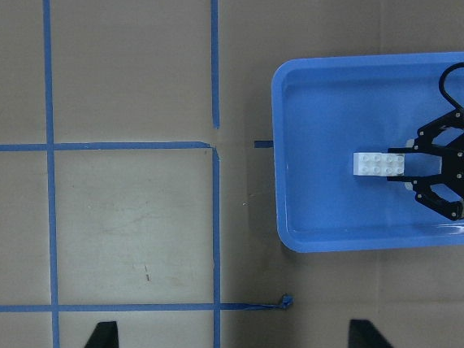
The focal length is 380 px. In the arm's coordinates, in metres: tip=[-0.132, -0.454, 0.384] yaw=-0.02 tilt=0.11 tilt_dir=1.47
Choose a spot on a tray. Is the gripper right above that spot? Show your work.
Tray: at (281, 155)
Where the gripper would land: (215, 226)
Error right in the image ≈ 0.093 m
Error up in the image ≈ 0.099 m
Image right, in the arm's axes = (cos(yaw), sin(yaw)) = (cos(-0.02), sin(-0.02)) = (1.000, -0.020)
Image up, in the arm's axes = (-sin(yaw), cos(yaw)) = (0.020, 1.000)
Move = error right × image right + error up × image up = 0.093 × (1.000, -0.020) + 0.099 × (0.020, 1.000) = (0.095, 0.097) m
Goal = tip + move = (-0.132, -0.454) + (0.095, 0.097) = (-0.037, -0.357) m
Length of the move = √(0.095² + 0.097²) = 0.136 m
Lined up (within 0.02 m)? 0.136 ≥ 0.02, so no
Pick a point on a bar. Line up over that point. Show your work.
Bar: at (379, 163)
Where the gripper would land: (215, 226)
Error right in the image ≈ 0.230 m
Error up in the image ≈ 0.085 m
Image right, in the arm's axes = (cos(yaw), sin(yaw)) = (cos(-0.02), sin(-0.02)) = (1.000, -0.020)
Image up, in the arm's axes = (-sin(yaw), cos(yaw)) = (0.020, 1.000)
Move = error right × image right + error up × image up = 0.230 × (1.000, -0.020) + 0.085 × (0.020, 1.000) = (0.232, 0.080) m
Goal = tip + move = (-0.132, -0.454) + (0.232, 0.080) = (0.100, -0.374) m
Length of the move = √(0.232² + 0.080²) = 0.245 m
Lined up before moving (within 0.02 m)? 0.245 ≥ 0.02, so no
